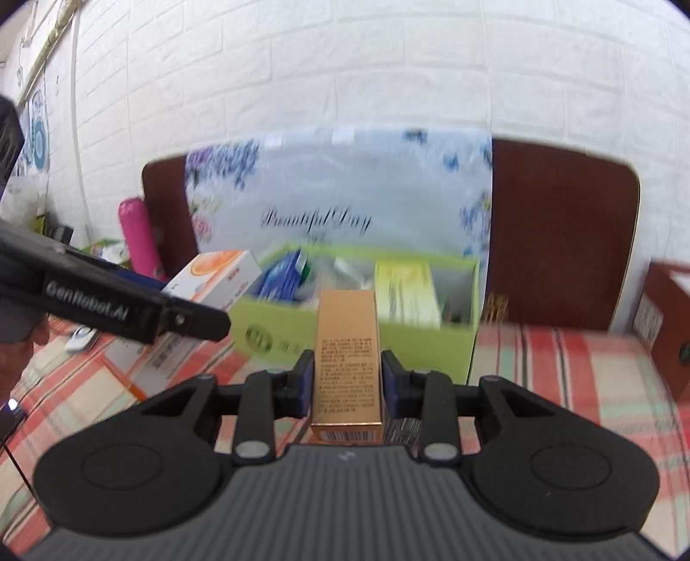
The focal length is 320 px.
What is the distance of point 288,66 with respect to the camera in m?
0.383

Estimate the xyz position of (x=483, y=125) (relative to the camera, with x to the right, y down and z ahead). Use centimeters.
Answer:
(17.0, -18.9, 33.6)

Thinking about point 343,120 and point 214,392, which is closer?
point 214,392

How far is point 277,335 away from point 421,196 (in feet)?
0.776

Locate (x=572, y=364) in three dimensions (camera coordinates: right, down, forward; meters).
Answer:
(0.267, 0.100, 0.299)

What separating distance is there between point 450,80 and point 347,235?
0.251m

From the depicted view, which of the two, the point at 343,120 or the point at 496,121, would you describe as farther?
the point at 343,120

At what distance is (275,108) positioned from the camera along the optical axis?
0.418m

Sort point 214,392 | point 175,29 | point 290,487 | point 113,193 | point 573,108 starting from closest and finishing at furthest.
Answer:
point 290,487, point 214,392, point 573,108, point 175,29, point 113,193

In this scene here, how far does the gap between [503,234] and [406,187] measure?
13.5 cm

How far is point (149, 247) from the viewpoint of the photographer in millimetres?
556

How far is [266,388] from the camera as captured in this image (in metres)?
0.085

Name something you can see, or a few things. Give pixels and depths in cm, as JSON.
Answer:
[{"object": "floral bag", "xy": [345, 194], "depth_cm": 41.3}, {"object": "white brick wall", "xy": [345, 64], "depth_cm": 35.9}]

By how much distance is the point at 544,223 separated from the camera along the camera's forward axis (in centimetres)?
33.4

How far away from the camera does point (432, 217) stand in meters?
0.385

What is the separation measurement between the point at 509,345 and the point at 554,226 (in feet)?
0.521

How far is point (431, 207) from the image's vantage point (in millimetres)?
380

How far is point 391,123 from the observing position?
37.6 centimetres
